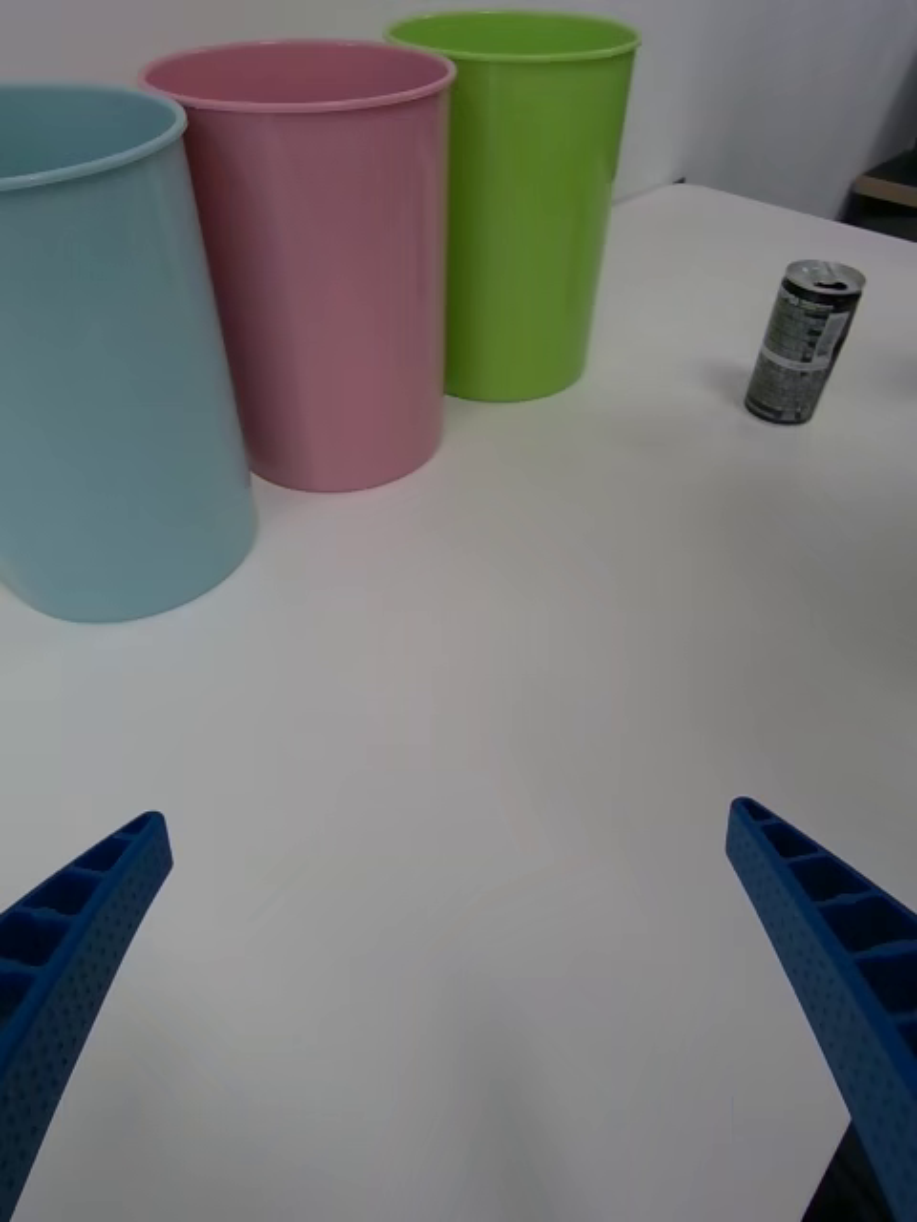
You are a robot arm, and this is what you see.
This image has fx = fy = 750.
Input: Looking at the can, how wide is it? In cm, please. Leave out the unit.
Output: 5.1
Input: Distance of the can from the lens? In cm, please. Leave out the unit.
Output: 50.1
